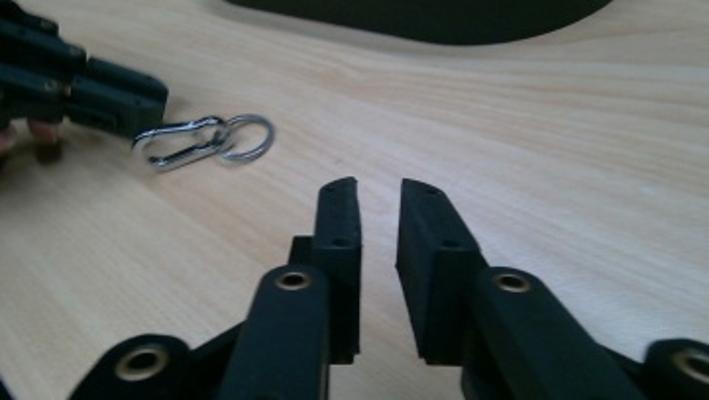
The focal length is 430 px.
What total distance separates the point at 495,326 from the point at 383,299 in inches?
3.17

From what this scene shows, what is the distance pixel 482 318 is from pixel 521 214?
8.9cm

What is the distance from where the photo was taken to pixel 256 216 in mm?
177

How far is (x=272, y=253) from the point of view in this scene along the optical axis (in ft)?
0.539

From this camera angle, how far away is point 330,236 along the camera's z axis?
0.079 m

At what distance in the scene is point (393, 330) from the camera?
13.6 centimetres

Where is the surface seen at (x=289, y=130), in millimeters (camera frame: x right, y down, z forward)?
(-31, -33, 203)

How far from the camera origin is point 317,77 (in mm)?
222

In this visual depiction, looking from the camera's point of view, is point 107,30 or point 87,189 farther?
point 107,30

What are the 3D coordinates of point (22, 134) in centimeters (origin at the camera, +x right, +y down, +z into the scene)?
(-21.0, -4.2, 26.2)

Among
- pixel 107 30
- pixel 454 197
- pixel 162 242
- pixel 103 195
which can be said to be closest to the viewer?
pixel 454 197

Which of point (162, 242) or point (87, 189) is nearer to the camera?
point (162, 242)

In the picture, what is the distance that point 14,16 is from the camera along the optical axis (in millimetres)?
203

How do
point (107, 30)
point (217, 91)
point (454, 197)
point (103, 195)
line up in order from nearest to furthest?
point (454, 197) → point (103, 195) → point (217, 91) → point (107, 30)

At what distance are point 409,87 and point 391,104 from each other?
0.013 meters

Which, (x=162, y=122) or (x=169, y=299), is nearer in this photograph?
(x=169, y=299)

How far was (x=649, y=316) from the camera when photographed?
0.398 ft

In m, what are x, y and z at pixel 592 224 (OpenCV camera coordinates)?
(0.078, 0.008, 0.141)

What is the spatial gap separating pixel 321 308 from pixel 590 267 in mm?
104

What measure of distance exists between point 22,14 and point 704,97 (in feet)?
0.992

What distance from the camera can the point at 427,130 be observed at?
18.2 cm

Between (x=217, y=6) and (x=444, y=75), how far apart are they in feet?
0.617

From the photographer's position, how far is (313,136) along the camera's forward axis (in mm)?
197
